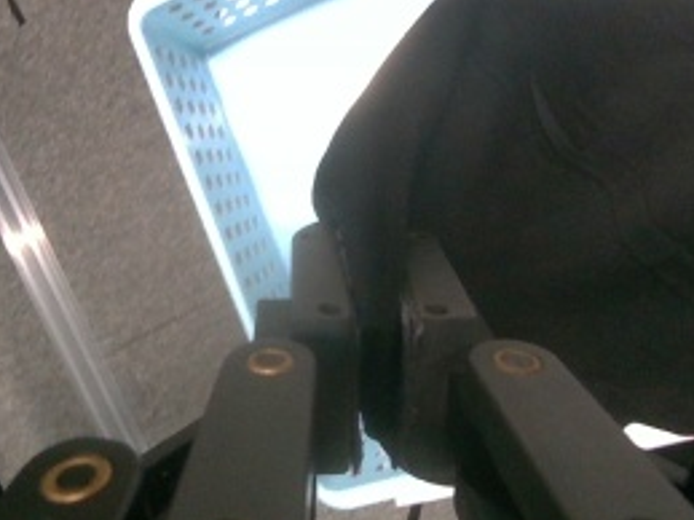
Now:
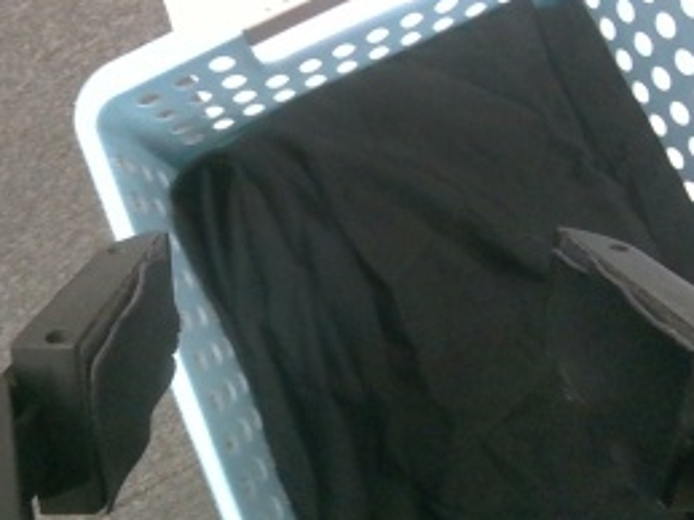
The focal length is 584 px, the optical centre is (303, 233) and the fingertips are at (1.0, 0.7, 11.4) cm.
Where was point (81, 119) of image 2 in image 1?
[131, 22]
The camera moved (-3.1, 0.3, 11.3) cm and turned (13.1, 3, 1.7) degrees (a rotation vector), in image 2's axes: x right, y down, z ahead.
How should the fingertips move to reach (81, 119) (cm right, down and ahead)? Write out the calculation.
Match in image 1: (131, 22)
Lens distortion: small
Corrected for the turn = (131, 22) rotated by (-13.1, -3, -1.7) degrees = (103, 167)
Shift in y = 167 - 119 = 48 px
Pixels from centre = 167 - 233 = -66 px
Depth = (focal length * move down - pixels from centre * move ahead) / shift = (584 * 0.3 - (-66) * 11.3) / 48 = (175.2 - (-745.8)) / 48 = 921 / 48 = 19.2 cm
Right of the camera = (x - centre x) * depth / focal length = (81 - 303) * 19.2 / 584 = -7.3 cm
Down from the camera = (y - centre y) * depth / focal length = (119 - 233) * 19.2 / 584 = -3.7 cm
From the fingertips = (right, down, depth) - fingertips = (-7.3, -3.7, 19.2) - (1.0, 0.7, 11.4) = (-8.3, -4.4, 7.8) cm
If I closed now, would that point be between the fingertips? no
